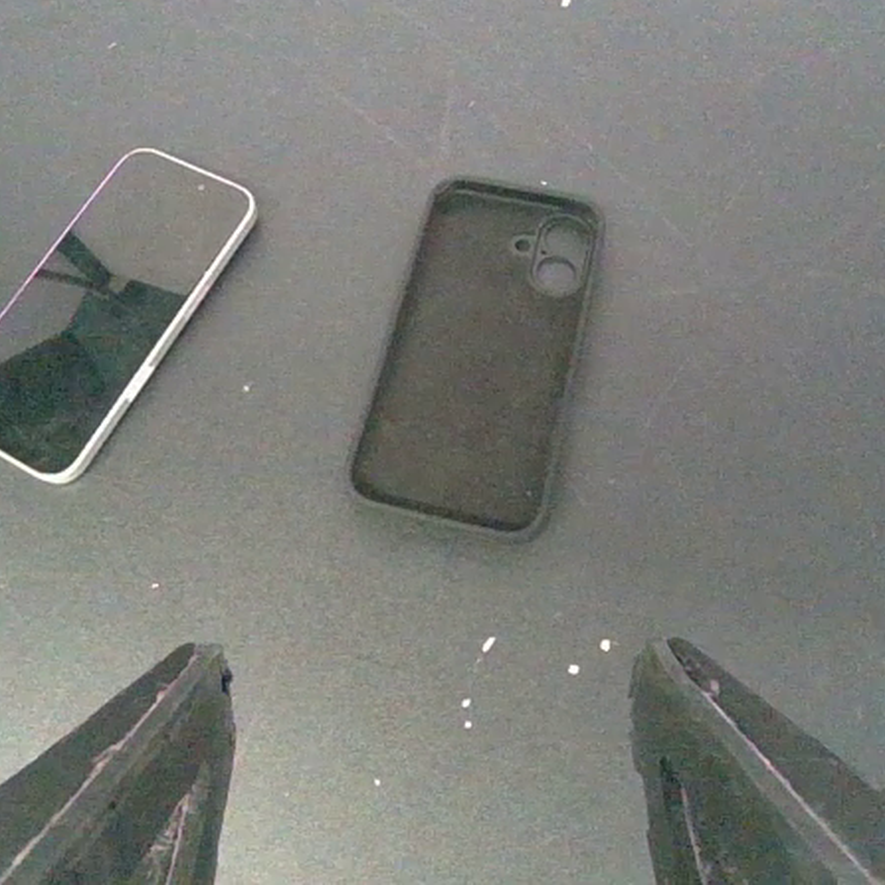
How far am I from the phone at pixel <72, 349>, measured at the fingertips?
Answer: Approximately 27.0 centimeters
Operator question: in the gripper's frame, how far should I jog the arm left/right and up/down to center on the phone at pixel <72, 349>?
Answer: 14.6 centimeters left, 4.4 centimeters down
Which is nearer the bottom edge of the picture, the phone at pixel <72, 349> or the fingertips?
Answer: The fingertips
